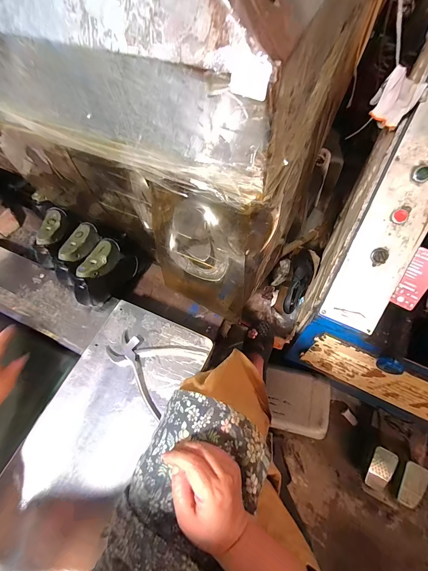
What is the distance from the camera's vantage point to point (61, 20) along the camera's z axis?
25.7 centimetres

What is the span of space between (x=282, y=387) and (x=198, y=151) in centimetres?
94.1

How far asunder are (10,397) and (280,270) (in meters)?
0.843

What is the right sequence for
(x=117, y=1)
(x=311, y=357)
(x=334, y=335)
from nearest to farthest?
(x=117, y=1), (x=334, y=335), (x=311, y=357)

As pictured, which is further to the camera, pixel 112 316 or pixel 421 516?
pixel 421 516

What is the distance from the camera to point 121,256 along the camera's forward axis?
63.3cm

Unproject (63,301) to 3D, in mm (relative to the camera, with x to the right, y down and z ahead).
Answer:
(-328, 36, 619)

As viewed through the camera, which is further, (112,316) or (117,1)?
(112,316)

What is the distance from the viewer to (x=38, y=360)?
0.572 metres

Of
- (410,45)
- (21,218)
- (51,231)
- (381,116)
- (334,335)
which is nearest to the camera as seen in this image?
(381,116)

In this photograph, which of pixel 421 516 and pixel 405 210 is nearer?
pixel 405 210

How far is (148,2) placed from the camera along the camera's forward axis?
0.224 metres

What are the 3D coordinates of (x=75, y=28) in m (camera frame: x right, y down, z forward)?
(-0.126, -0.233, 0.257)

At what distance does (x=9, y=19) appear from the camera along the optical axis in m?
0.279

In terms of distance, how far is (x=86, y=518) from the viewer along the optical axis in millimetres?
561

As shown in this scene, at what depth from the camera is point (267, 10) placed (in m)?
0.215

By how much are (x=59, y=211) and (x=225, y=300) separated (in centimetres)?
46.9

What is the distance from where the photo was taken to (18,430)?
523 mm

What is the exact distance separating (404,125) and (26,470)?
37.75 inches

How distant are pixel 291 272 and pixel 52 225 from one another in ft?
2.441

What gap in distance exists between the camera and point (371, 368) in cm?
78.4

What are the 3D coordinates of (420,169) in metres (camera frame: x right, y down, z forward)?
(0.416, -0.233, 0.569)

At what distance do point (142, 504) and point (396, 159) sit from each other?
0.756 meters
